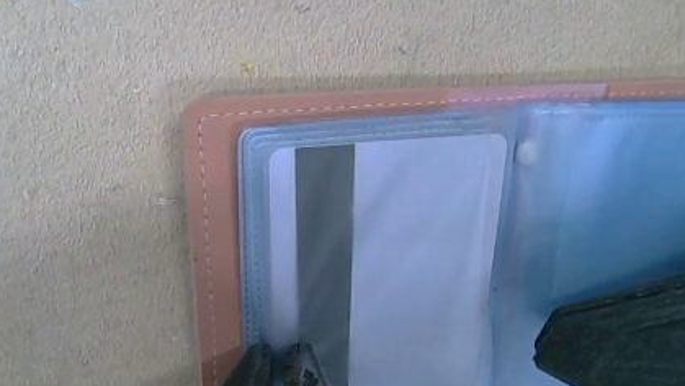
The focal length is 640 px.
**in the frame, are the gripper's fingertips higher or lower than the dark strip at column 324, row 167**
lower

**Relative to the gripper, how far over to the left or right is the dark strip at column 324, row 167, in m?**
right by 0.010 m

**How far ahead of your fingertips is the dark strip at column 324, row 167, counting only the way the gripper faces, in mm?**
27 mm

